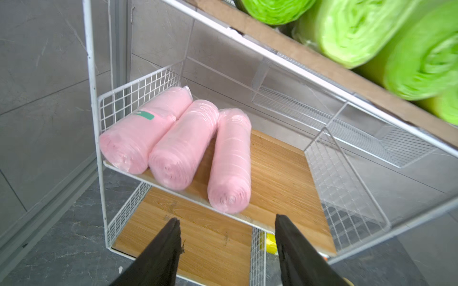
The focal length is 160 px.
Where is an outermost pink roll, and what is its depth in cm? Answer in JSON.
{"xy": [127, 141], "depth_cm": 15.3}
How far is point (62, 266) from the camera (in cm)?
27.2
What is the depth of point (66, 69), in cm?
31.7
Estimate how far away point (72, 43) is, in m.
0.310
